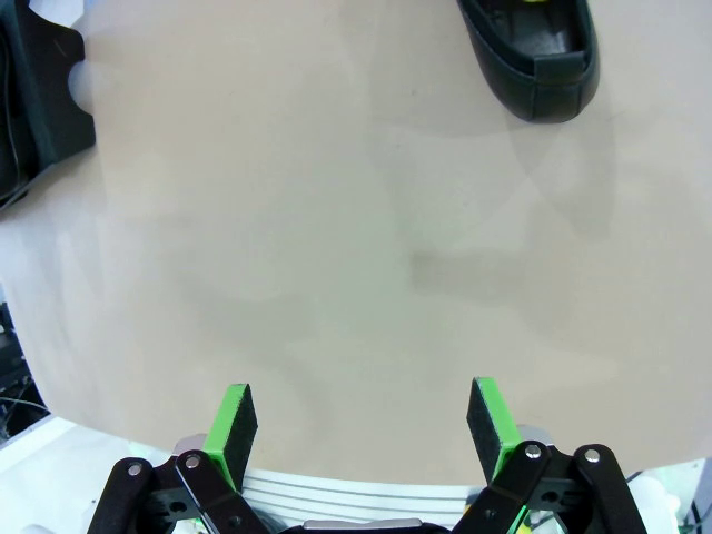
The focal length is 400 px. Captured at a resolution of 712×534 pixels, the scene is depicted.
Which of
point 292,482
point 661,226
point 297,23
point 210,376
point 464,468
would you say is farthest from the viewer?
point 292,482

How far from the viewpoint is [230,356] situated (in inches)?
15.19

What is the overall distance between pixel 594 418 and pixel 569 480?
0.815 feet

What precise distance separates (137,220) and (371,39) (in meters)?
0.30

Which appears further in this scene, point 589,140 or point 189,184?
point 189,184

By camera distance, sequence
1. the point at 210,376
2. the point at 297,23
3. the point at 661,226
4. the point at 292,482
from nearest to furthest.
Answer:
the point at 661,226
the point at 297,23
the point at 210,376
the point at 292,482

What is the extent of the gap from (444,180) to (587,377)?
0.19 metres

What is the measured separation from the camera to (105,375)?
0.49 m

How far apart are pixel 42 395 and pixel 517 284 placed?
872mm

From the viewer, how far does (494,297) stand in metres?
0.28

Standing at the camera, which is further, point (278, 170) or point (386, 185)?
point (278, 170)

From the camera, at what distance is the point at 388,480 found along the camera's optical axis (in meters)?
0.36

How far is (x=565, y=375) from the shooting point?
0.908 feet

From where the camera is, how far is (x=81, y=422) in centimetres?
57.4

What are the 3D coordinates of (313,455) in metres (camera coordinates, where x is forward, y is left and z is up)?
(0.384, 0.044, -0.184)

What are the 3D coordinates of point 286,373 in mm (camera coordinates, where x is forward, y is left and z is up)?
(366, 65, -91)

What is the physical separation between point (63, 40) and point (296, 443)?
53.9 cm

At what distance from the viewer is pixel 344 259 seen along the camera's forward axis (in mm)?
316

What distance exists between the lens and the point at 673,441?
0.827ft

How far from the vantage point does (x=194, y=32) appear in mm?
309

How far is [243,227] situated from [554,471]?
30.9 centimetres

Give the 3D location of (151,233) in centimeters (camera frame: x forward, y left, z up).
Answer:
(38.4, 21.3, 4.4)

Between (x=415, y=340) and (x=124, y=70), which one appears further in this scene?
(x=124, y=70)
